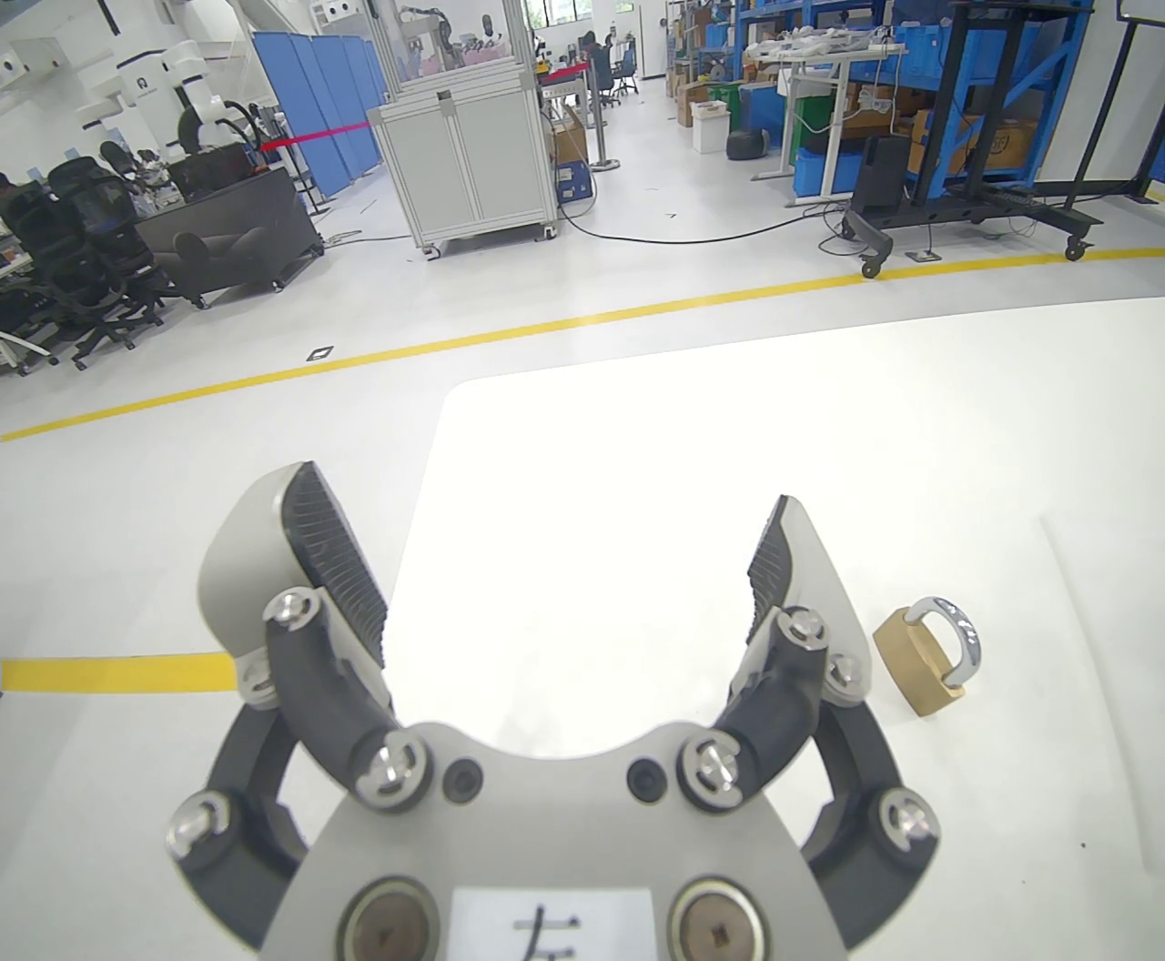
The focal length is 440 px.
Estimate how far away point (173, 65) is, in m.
2.300
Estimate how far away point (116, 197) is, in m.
2.570
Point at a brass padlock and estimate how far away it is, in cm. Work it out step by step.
Pixel: (920, 669)
Edge pixels: (907, 609), (960, 697)
Size in the image = sqrt((960 - 907)^2 + (697 - 609)^2) = 103 px
Actual size: about 4.4 cm
Depth = focal length * actual size / size in the image = 440 * 4.4 / 103 = 18.8 cm
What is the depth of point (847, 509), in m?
0.294
